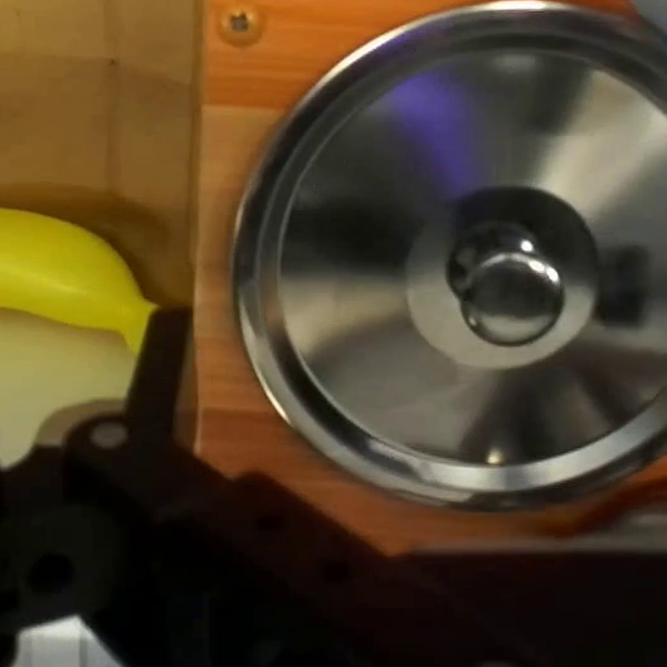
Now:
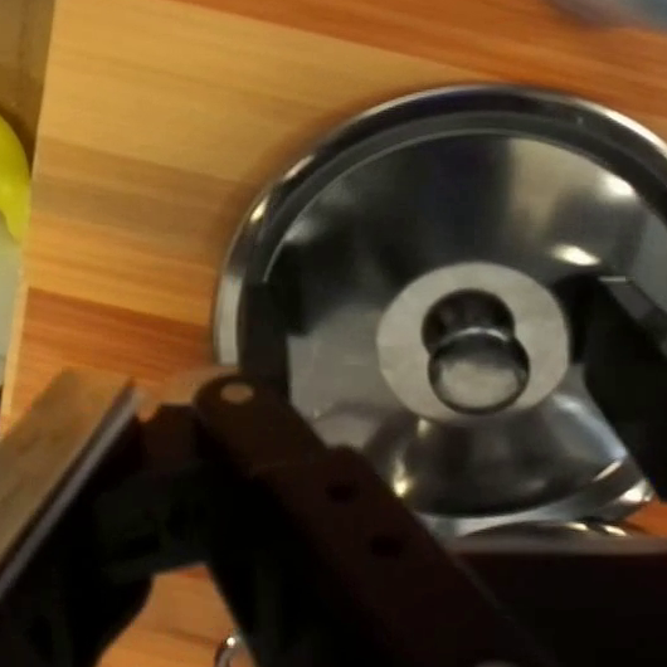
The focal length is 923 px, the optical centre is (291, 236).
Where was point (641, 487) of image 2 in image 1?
out of view
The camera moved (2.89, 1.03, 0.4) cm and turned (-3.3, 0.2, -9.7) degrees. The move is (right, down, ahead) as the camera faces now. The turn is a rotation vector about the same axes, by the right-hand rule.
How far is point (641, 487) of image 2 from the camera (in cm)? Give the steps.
In image 1: out of view, so can't triangulate
Depth by eye ≈ 17.8 cm
